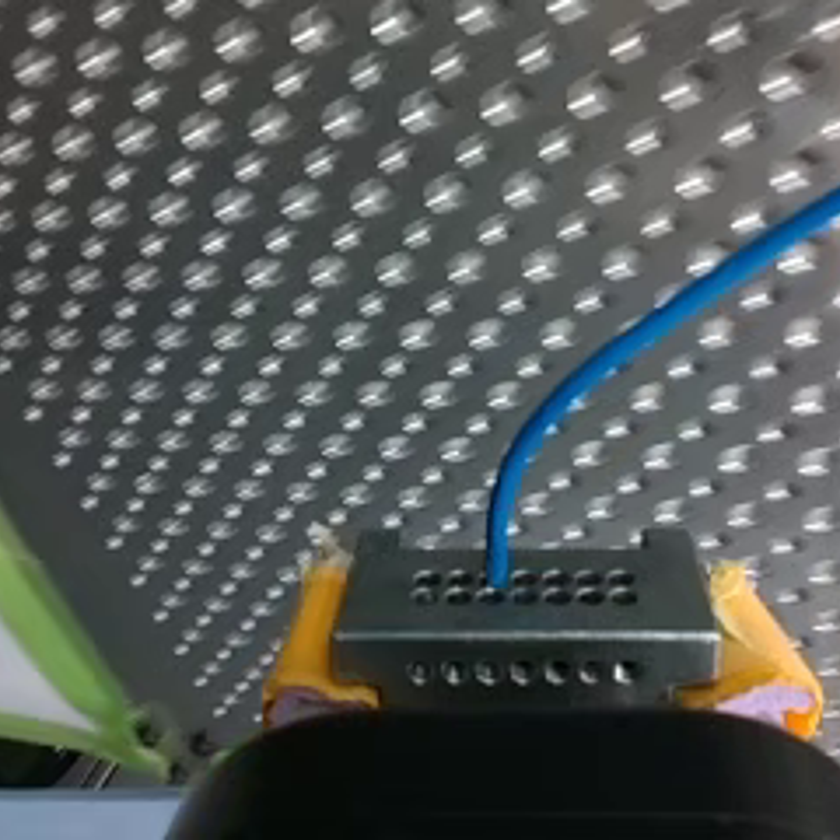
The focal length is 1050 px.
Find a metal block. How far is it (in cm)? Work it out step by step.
Location: (530, 607)
Endpoints: (337, 619), (712, 619)
Apparent size = 712 − 337 = 375 px
Real size ≈ 4.0 cm
Depth = focal length × real size / apparent size = 1050 × 4.0 / 375 = 11.2 cm
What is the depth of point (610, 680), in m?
0.113
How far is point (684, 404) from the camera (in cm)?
26.8
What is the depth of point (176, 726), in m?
0.468
